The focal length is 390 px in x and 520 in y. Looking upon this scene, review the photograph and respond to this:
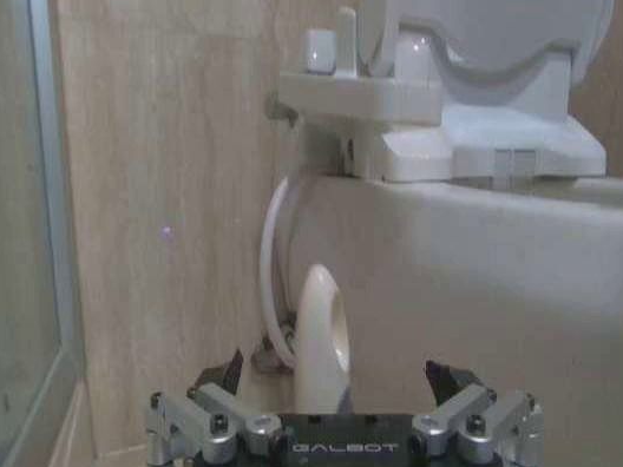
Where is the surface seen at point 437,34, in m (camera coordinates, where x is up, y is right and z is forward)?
(0.189, 0.159, 0.485)

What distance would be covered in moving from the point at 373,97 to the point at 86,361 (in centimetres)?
56.2

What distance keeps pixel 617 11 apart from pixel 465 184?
62.6 centimetres

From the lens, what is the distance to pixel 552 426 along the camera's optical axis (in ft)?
0.975

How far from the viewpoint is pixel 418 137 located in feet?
1.462

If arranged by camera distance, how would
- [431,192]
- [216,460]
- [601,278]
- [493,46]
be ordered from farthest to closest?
[493,46] → [431,192] → [601,278] → [216,460]

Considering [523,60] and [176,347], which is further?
[176,347]

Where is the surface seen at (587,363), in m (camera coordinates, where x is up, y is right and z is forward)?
(-0.073, 0.205, 0.275)

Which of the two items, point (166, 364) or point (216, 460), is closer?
point (216, 460)

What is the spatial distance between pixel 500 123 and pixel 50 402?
0.634m

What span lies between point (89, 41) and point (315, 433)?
0.693 meters

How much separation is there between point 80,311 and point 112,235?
10.2 cm

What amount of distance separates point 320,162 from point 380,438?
1.466 feet

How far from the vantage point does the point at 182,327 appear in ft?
2.268

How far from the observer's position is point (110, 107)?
648 millimetres

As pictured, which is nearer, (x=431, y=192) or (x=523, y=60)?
(x=431, y=192)

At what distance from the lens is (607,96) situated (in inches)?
31.81

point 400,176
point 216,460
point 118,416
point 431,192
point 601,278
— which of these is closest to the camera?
point 216,460

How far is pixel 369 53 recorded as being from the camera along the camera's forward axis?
488 millimetres

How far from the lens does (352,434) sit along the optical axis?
0.122 metres

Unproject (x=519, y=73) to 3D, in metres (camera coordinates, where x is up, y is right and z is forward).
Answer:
(0.174, 0.302, 0.550)

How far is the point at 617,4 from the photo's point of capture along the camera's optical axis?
2.613 ft

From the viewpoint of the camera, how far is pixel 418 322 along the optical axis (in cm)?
36.9
